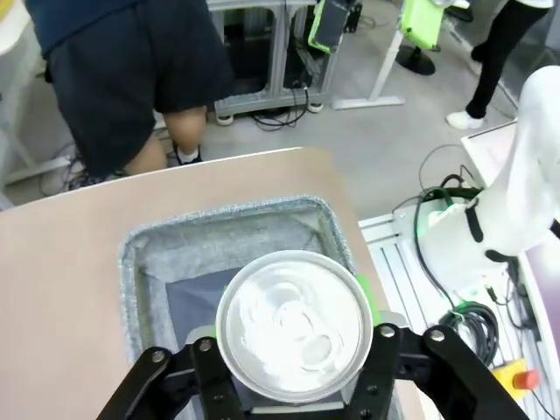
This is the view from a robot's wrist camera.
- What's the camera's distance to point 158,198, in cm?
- About 40.4 centimetres
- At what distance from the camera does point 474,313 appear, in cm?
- About 48.1 centimetres
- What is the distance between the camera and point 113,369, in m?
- About 0.300 metres
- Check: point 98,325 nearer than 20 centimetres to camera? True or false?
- False
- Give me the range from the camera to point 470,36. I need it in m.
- About 2.233 metres
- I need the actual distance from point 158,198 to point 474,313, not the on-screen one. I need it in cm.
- About 55.7 centimetres
